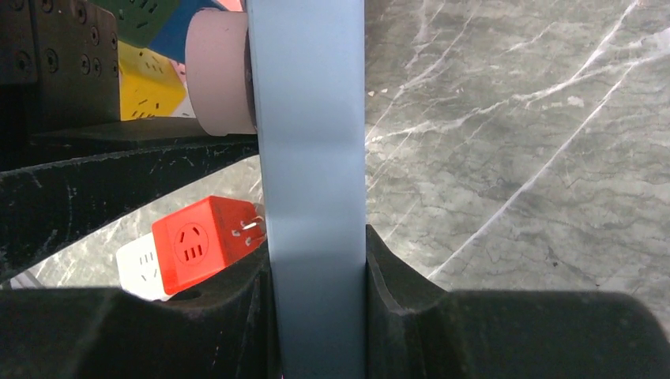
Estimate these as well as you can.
the surface at (281, 267) camera range ... 9.6 centimetres.
nearest to cam (the surface at (127, 200)|the surface at (190, 264)) ... The surface at (127, 200).
camera proximity the surface at (84, 37) vs the surface at (279, 44) ... The surface at (279, 44).
